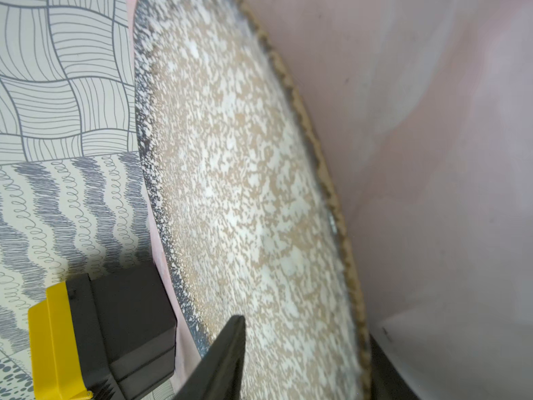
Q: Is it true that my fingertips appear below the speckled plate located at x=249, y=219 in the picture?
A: yes
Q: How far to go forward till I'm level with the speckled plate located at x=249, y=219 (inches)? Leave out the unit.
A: 1.5
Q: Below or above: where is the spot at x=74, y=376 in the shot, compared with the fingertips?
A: below
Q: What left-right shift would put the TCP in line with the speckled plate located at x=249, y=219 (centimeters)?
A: left: 2.2
